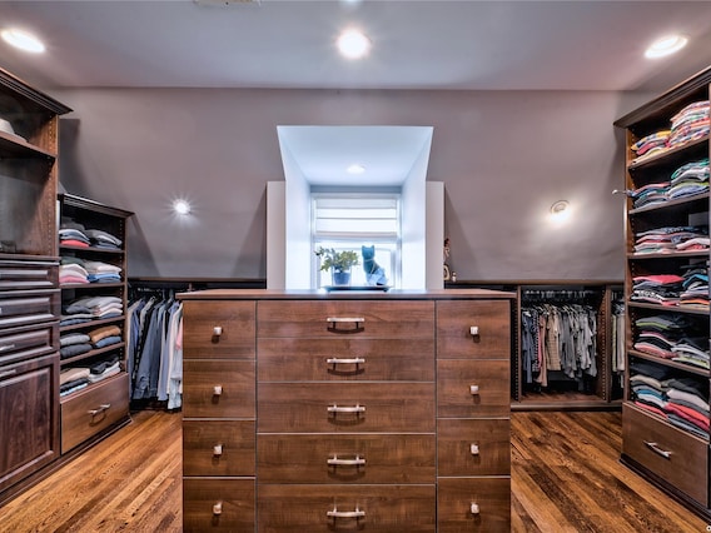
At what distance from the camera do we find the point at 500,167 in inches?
110

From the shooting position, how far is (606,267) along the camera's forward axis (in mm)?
3258

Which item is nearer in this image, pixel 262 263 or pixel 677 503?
pixel 677 503

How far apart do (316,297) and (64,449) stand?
2110 millimetres

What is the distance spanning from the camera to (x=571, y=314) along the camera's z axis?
3180 millimetres

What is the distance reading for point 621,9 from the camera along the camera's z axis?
5.43ft

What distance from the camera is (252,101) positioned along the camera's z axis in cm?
243

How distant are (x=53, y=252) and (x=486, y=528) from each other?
2.78 m

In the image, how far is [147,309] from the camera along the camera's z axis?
309 centimetres

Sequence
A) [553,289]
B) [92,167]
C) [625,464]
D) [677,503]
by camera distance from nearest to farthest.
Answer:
[677,503] → [625,464] → [92,167] → [553,289]

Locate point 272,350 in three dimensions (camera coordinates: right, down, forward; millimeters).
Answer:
(-356, 360, 1447)

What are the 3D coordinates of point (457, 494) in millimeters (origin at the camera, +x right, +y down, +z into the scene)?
(427, 960, 1439)

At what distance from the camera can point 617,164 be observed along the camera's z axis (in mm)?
2779

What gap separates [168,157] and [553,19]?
2684mm

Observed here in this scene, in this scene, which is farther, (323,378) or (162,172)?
(162,172)

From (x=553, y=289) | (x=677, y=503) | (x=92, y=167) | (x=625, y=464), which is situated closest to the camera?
(x=677, y=503)

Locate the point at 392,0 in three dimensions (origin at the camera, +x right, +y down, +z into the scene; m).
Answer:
(0.17, -1.25, 1.60)

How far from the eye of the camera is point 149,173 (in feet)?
9.04

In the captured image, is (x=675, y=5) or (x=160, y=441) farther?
(x=160, y=441)

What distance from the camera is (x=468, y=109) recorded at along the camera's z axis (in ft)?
8.14

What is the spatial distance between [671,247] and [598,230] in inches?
42.8

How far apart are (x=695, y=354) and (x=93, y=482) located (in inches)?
138

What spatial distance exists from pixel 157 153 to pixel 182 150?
20 centimetres
